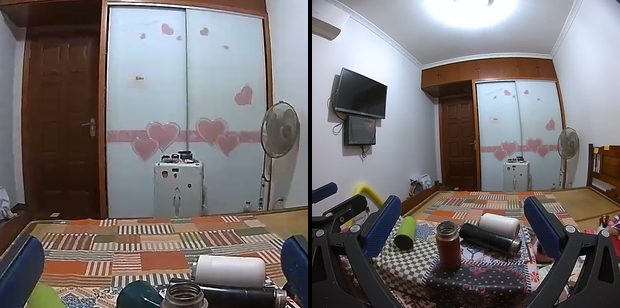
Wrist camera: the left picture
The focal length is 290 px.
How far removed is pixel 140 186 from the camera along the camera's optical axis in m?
2.44

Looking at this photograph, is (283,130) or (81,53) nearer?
(283,130)

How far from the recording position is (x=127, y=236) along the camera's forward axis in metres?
1.35

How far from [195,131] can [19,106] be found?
1.86m

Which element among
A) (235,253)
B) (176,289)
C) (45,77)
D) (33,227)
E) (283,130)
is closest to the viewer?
(176,289)

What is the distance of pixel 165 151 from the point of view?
96.04 inches

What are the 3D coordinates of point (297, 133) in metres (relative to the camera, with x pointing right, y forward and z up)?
(1.116, 2.038, 0.160)

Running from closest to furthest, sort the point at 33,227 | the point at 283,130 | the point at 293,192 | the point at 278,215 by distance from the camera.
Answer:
the point at 33,227 < the point at 278,215 < the point at 283,130 < the point at 293,192

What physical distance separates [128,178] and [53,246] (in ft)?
4.17

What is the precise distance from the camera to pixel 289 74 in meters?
2.17

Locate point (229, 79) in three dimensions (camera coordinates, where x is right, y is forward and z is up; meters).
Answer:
(0.673, 2.442, 0.670)

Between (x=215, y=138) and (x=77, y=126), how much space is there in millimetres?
1406

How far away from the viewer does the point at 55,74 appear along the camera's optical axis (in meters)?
2.84

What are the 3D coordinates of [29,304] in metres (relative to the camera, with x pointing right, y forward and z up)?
(-0.213, 0.404, -0.253)

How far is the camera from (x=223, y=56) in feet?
7.94

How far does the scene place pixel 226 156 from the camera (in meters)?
2.49

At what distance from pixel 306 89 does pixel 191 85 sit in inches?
38.37

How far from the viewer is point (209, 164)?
2.48m

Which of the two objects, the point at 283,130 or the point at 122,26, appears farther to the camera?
the point at 122,26

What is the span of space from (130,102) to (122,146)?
1.237 feet

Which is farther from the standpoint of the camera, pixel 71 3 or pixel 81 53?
pixel 81 53

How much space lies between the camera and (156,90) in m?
2.40

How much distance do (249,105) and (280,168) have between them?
63.0cm
